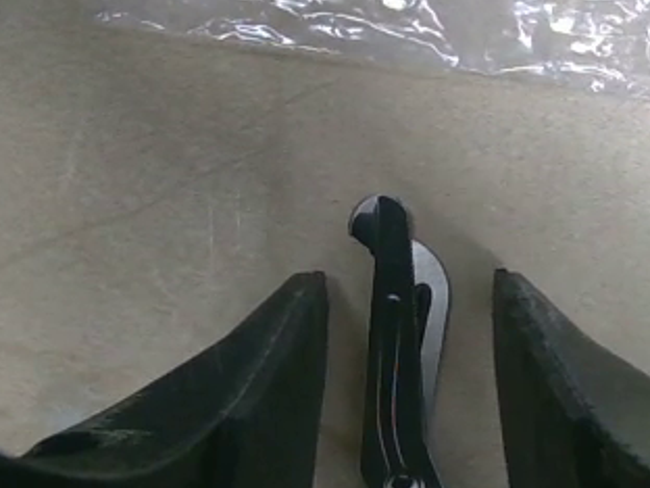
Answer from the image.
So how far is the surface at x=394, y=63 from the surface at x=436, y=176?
2.1 centimetres

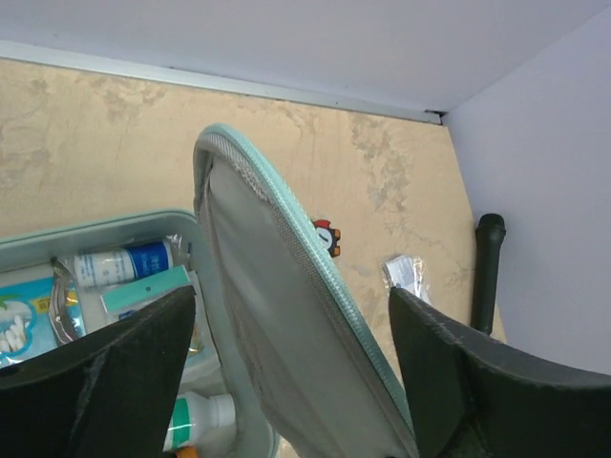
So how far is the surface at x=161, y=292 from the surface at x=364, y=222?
30.6 centimetres

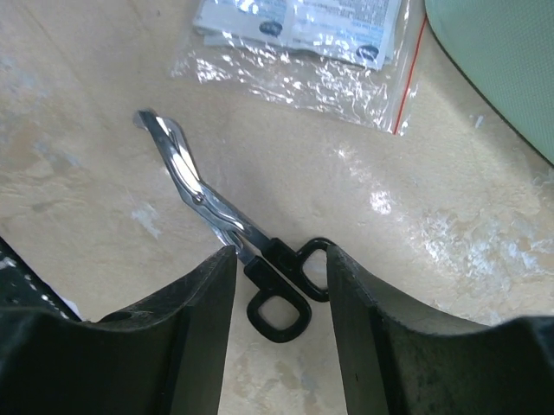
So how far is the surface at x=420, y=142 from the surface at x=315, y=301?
10.3 centimetres

